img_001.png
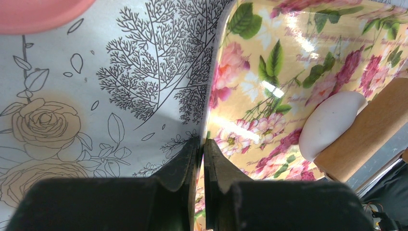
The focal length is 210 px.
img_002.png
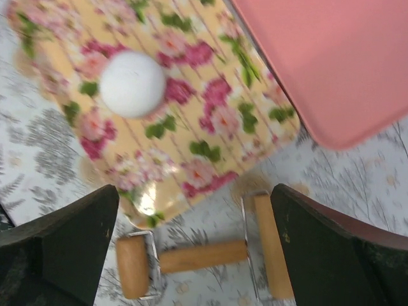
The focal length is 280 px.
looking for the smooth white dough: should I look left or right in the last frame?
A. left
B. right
A
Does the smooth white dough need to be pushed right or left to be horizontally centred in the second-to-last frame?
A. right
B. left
B
